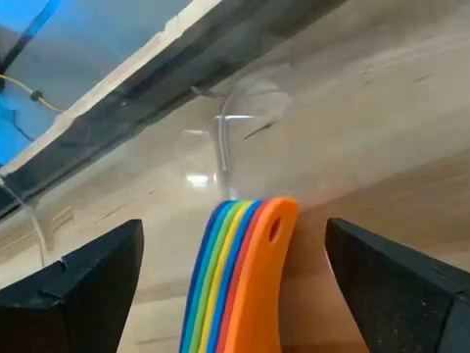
Query: Can you tell how far the fanned handles at 249,258 is from the camera, in cm?
Result: Somewhere near 9.9cm.
Query: For alignment with the fanned handles at 249,258, how should the TCP move across and up or down in its own frame, in cm?
Result: Shift 0.3cm right and 0.3cm down.
